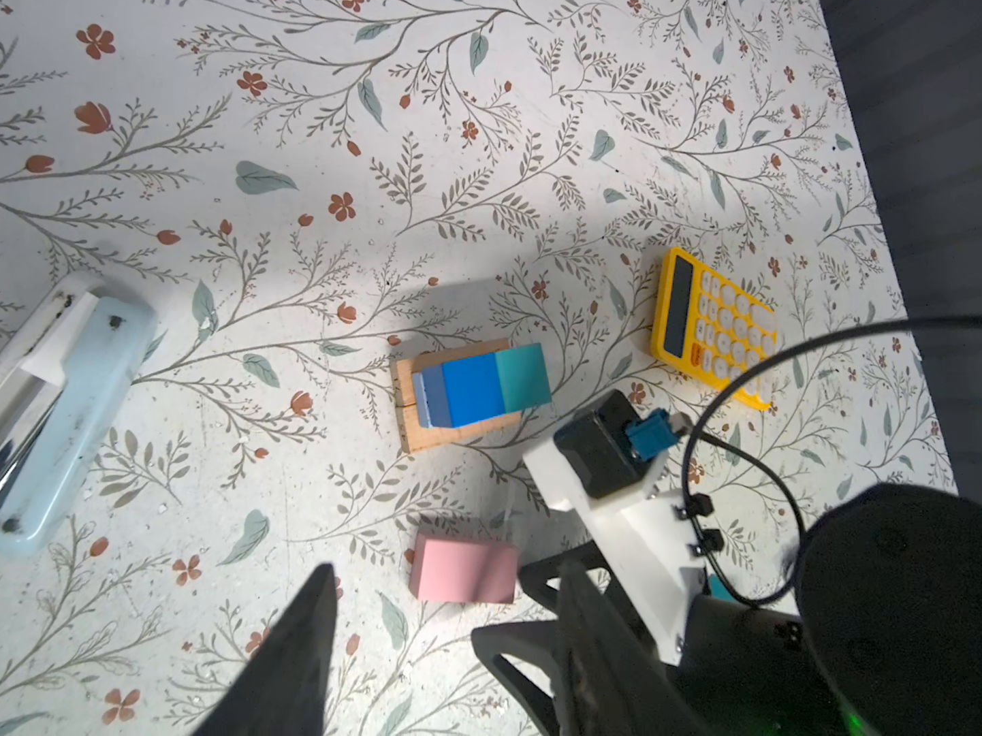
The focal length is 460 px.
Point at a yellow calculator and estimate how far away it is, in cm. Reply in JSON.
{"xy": [715, 329], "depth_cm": 36.4}
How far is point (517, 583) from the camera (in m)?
0.284
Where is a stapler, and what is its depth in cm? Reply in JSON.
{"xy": [7, 453], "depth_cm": 18.1}
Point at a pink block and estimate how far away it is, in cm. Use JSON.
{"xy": [461, 570], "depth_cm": 25.6}
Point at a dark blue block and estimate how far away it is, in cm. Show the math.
Position in the image: (474, 391)
Endpoints: (466, 359), (478, 421)
Apparent span = √((478 − 466)² + (421 − 359)²) = 63 px
Physical span ≈ 2.9 cm
Depth = focal length × physical span / apparent span = 460 × 2.9 / 63 = 21.2 cm
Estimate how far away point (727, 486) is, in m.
0.365
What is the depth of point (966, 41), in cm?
47.1
